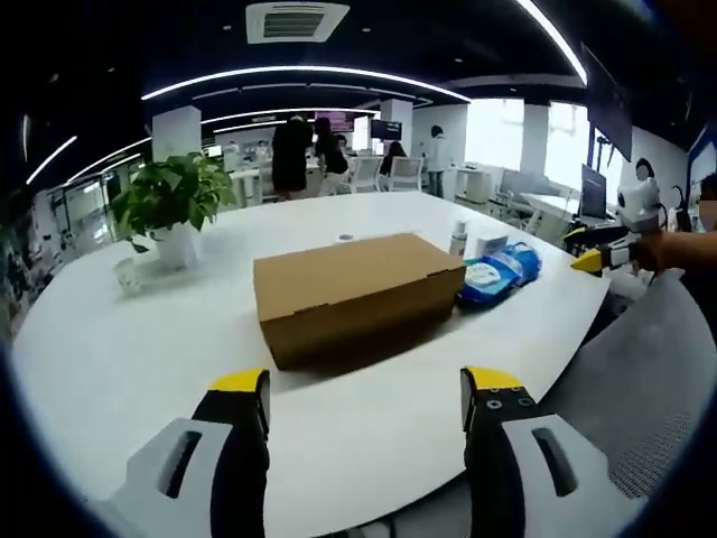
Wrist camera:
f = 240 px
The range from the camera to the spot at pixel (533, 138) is 3.61 metres.
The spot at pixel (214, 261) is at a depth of 0.53 metres.
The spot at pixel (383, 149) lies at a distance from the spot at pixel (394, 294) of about 4.28 metres.
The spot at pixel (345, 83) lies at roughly 4.51 metres from the camera.
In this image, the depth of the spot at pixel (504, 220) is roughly 3.65 metres.
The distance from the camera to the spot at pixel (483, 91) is 3.97 metres.
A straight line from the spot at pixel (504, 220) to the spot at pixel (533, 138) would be 2.27 metres long.
